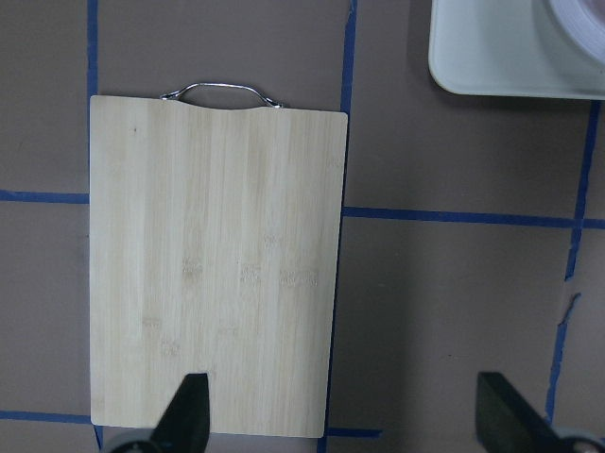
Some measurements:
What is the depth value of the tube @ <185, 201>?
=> This photo doesn't show any tube.
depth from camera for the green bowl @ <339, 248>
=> The camera can't see the green bowl from here.
If I'm looking through this camera, how far away is the spot at <209, 344>?
=> 17.4 inches
So how far away from us is the bamboo cutting board @ <213, 265> in this picture?
=> 17.0 inches
